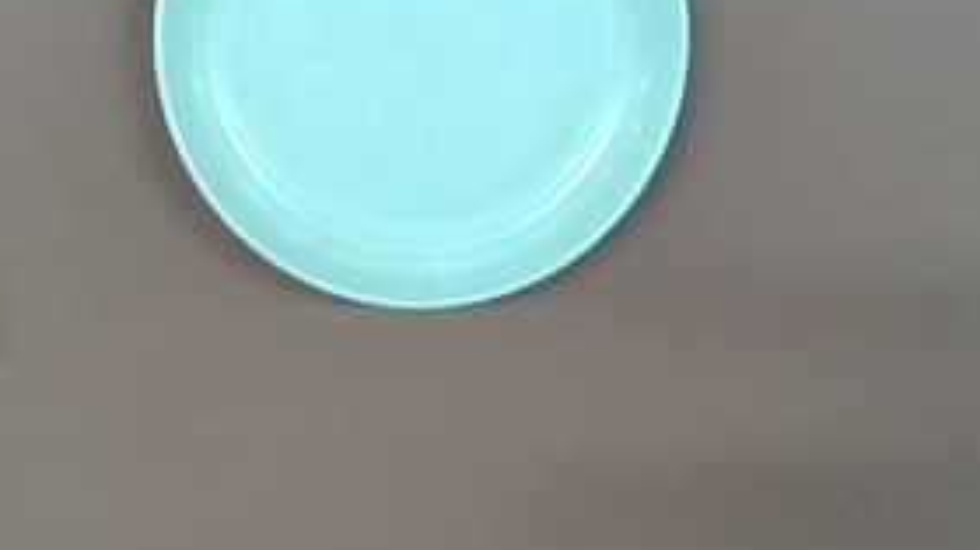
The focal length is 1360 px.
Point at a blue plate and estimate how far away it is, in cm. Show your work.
Location: (425, 22)
Opposite edges: (155, 36), (687, 36)
Size in the image = 687 - 155 = 532 px
Actual size ≈ 19.8 cm
Distance = focal length × actual size / size in the image = 1360 × 19.8 / 532 = 50.6 cm
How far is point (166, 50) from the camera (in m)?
0.51
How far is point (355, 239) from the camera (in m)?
0.54
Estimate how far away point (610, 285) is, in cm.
55.0
